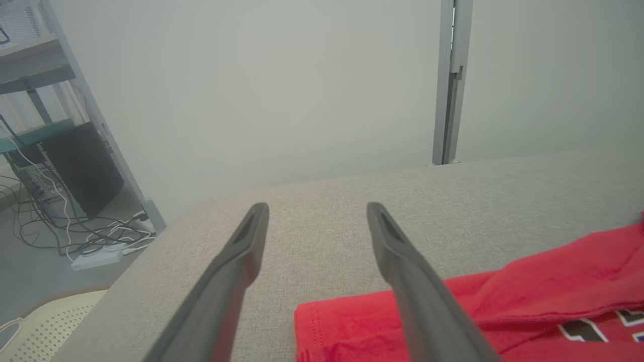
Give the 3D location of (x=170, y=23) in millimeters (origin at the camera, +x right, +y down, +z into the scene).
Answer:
(-356, -358, 566)

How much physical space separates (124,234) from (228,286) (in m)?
1.372

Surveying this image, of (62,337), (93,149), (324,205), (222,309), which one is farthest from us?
(93,149)

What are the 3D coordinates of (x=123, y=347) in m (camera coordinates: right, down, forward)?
(-0.181, 0.158, 0.214)

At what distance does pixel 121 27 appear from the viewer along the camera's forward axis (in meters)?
0.568

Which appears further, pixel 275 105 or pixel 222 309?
pixel 275 105

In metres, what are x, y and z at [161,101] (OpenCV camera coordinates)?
(-0.426, -0.195, 0.650)

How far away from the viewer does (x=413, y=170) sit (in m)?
0.425

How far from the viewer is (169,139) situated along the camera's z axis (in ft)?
2.293

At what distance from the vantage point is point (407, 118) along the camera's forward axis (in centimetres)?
66.0

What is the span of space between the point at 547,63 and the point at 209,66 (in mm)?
848

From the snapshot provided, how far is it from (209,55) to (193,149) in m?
0.267

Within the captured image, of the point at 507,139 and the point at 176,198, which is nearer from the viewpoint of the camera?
the point at 507,139

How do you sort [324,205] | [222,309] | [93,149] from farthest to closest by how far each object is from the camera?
[93,149], [324,205], [222,309]

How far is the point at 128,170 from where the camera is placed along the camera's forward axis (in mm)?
744

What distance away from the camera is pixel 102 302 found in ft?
0.912

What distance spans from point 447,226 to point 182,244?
34.7cm

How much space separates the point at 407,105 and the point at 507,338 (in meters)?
0.576

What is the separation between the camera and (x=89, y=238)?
109.5cm

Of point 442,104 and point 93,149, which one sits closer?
point 442,104

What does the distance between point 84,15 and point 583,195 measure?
1.017 metres

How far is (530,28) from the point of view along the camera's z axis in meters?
0.558

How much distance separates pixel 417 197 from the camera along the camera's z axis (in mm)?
339
